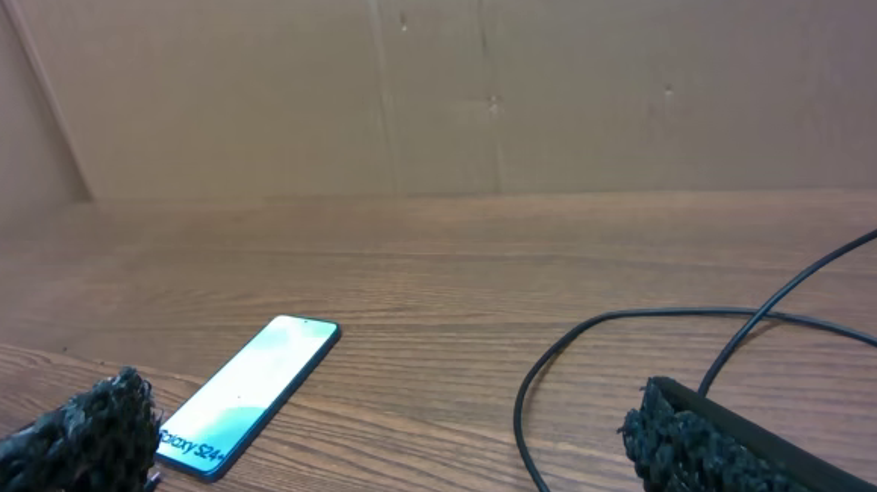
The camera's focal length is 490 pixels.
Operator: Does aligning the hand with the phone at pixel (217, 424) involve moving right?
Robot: no
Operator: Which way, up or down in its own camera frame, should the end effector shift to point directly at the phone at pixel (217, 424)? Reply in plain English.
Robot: Down in the wrist-cam view.
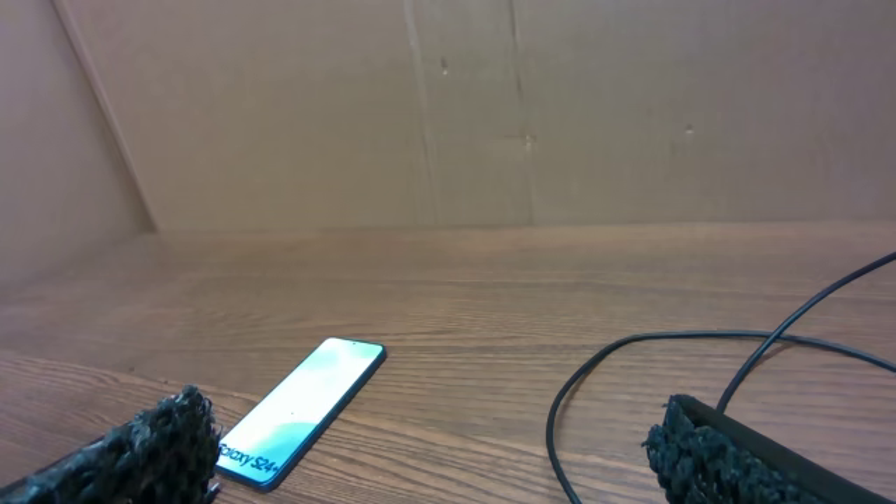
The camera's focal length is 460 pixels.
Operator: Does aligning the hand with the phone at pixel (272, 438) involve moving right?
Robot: no
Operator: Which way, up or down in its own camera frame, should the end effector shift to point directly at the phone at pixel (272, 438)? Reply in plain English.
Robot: Down in the wrist-cam view.
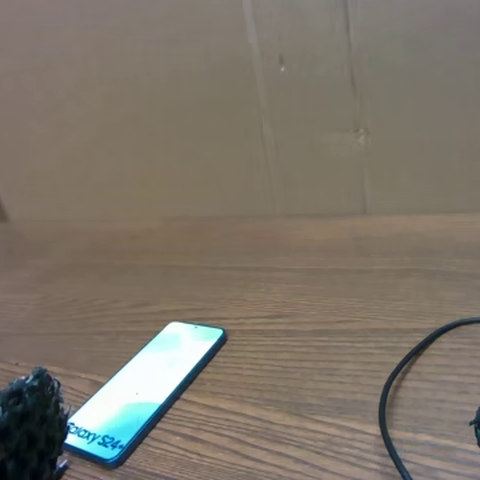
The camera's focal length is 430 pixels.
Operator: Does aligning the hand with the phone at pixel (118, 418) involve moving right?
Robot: no
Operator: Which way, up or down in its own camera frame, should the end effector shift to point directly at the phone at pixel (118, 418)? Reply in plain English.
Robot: Down in the wrist-cam view.
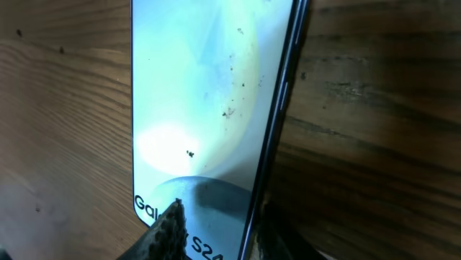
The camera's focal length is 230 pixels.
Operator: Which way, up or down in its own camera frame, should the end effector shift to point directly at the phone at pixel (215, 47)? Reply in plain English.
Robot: Up in the wrist-cam view.
